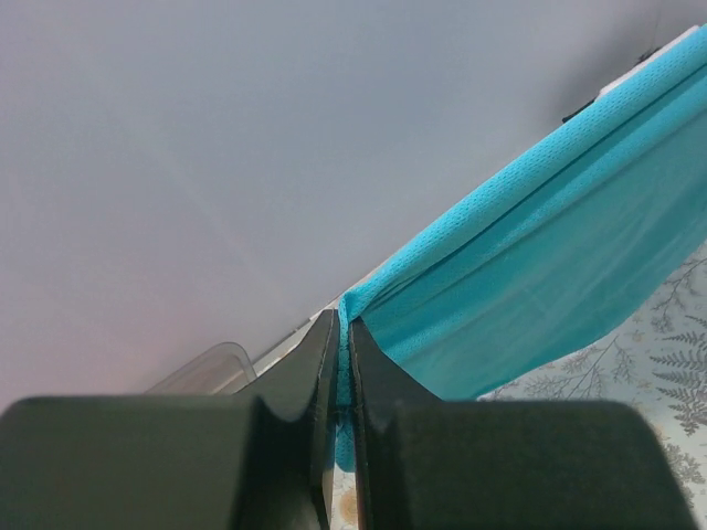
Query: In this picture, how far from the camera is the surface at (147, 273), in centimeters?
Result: About 50.0 cm.
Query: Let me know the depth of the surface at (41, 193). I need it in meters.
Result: I'd say 0.393 m.
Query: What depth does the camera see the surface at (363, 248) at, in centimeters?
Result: Close to 67.8 cm.
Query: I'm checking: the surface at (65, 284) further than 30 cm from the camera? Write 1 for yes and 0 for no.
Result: 1
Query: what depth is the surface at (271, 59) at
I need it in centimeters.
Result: I'd estimate 43.7 cm.
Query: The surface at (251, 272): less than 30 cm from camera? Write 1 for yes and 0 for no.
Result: 0
